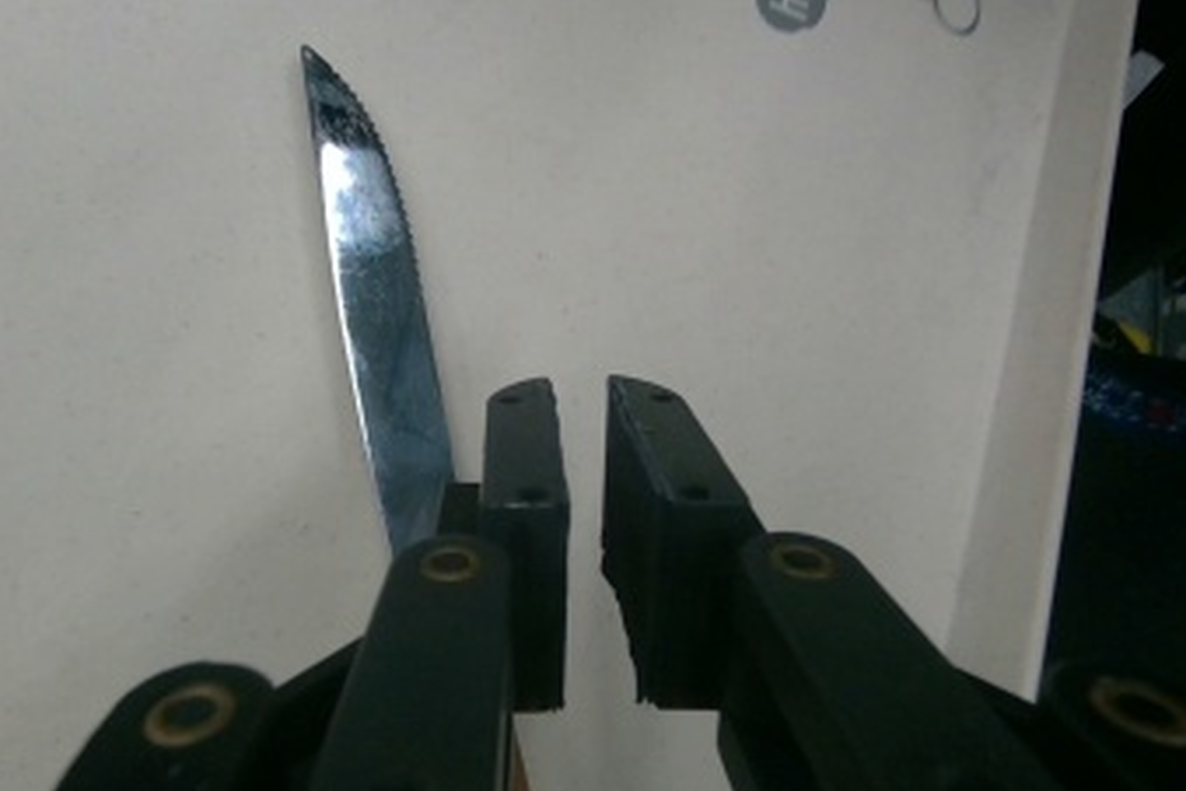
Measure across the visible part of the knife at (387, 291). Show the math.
True size ≈ 1.5 cm
Edges: (340, 301), (419, 286)
Size in pixels = sqrt((419 - 340)^2 + (301 - 286)^2) = 80 px
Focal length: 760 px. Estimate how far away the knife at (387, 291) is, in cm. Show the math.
Depth = focal length * true size / size in pixels = 760 * 1.5 / 80 = 14.2 cm
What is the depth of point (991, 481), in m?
0.157
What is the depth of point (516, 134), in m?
0.160
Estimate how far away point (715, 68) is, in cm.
17.9
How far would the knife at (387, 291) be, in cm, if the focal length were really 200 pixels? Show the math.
Depth = focal length * true size / size in pixels = 200 * 1.5 / 80 = 3.8 cm
